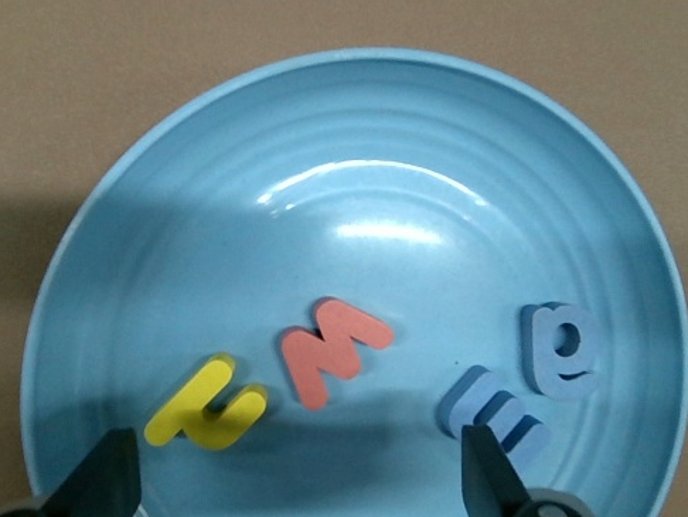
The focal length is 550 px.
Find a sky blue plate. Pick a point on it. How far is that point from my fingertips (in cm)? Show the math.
Where the fingertips would meet: at (300, 433), depth: about 16.4 cm
Sky blue plate: at (411, 186), depth: about 17.5 cm
Ahead = object depth - fingertip depth = 17.5 - 16.4 = 1.1 cm
Right of the fingertips: about 3.5 cm
Down from the fingertips: about -7.5 cm
Total distance = sqrt(ahead^2 + right^2 + down^2) = sqrt(1.1^2 + 3.5^2 + (-7.5)^2) = 8.3 cm
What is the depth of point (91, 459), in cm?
12.9
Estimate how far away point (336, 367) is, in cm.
16.8
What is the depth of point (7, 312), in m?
0.164
